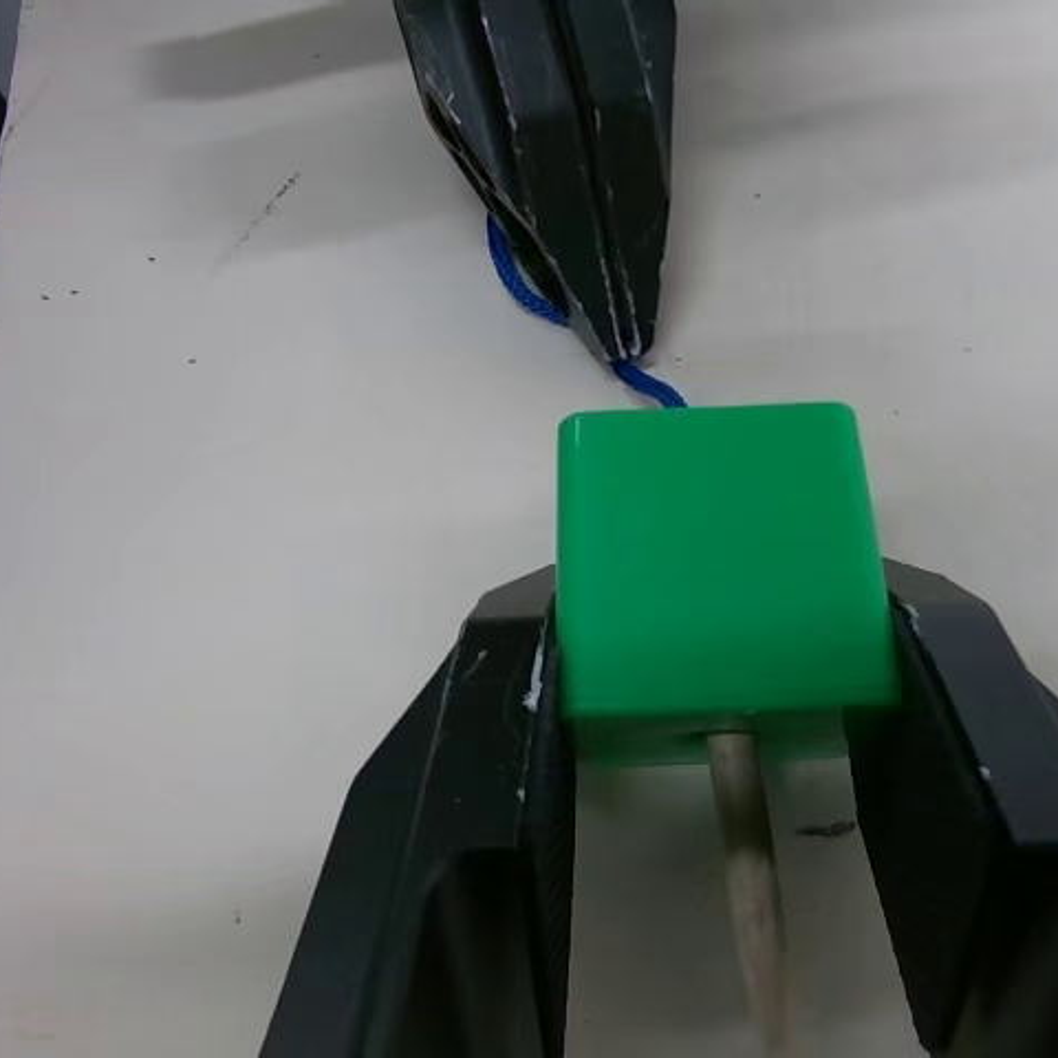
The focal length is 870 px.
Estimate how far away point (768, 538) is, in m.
0.074
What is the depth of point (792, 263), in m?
0.120
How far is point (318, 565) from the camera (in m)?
0.107
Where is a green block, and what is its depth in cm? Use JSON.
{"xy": [719, 571], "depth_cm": 7.3}
